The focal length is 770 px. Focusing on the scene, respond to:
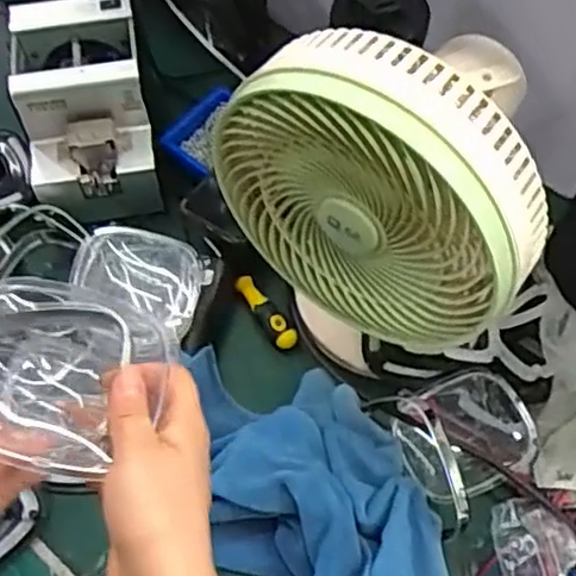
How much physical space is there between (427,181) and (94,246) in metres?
0.395

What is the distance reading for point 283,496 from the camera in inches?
23.42

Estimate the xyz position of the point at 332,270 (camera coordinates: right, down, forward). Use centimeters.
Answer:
(3.3, -1.3, 57.7)

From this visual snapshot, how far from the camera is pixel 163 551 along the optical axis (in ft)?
1.158

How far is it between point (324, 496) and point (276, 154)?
0.262 metres

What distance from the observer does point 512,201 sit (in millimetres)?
455

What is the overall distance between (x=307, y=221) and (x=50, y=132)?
35.0 cm

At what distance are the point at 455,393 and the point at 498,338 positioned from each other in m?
0.064

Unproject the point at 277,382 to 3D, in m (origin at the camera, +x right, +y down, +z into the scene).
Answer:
(-0.010, 0.096, 0.775)

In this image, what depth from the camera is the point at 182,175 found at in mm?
801

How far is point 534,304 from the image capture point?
69.3cm

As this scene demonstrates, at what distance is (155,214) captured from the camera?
0.797 m

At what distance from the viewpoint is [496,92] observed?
1.826ft

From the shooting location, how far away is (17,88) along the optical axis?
0.744 m

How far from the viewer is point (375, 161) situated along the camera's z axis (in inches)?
17.95

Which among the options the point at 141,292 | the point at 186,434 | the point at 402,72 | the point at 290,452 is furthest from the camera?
the point at 141,292

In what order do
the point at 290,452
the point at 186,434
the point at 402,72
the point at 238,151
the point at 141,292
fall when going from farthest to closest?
the point at 141,292 → the point at 290,452 → the point at 238,151 → the point at 402,72 → the point at 186,434

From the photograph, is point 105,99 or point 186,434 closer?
point 186,434

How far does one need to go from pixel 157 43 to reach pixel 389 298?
1.715 feet

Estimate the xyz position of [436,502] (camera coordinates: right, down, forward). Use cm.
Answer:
(12.4, 18.0, 64.6)

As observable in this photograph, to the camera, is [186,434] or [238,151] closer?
[186,434]

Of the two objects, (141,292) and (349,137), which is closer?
(349,137)

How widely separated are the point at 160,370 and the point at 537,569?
0.320m
